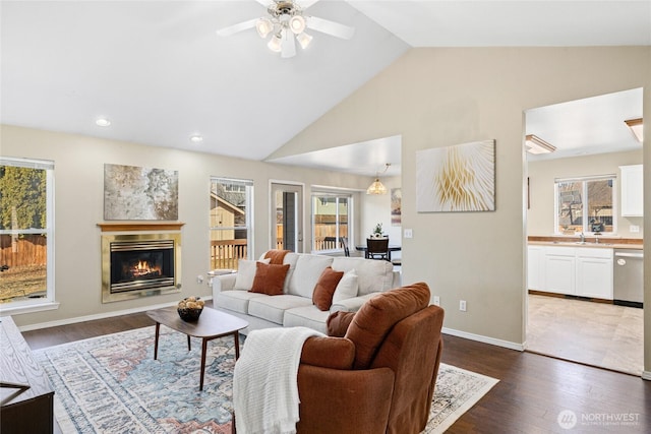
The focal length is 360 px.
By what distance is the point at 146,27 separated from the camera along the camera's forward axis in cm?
313

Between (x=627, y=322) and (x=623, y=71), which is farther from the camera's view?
(x=627, y=322)

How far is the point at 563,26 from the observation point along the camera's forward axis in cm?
276

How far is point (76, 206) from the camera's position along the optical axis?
14.8 ft

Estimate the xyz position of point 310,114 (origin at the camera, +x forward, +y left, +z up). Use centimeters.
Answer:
(532, 22, 153)

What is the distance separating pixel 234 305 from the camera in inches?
154

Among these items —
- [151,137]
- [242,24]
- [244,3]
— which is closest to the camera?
[242,24]

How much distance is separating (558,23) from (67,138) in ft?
17.5

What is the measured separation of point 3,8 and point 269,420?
341 cm

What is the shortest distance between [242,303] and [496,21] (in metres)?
3.52

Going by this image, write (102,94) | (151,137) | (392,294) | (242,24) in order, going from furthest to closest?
(151,137)
(102,94)
(242,24)
(392,294)

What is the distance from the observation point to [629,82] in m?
2.90

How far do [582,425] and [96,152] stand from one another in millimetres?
5661

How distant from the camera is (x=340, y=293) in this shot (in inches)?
130

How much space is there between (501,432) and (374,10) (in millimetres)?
3489

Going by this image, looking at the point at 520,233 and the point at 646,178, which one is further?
the point at 520,233

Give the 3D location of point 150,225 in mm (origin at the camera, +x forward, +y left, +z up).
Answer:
(5090, 2500, -116)

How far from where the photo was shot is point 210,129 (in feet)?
16.6

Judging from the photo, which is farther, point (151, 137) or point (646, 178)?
point (151, 137)

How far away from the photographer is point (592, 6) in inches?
92.0

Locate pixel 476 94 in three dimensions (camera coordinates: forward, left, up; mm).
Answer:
(3783, -1600, 1303)

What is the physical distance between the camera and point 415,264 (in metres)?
4.31

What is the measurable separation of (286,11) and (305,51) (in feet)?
4.64
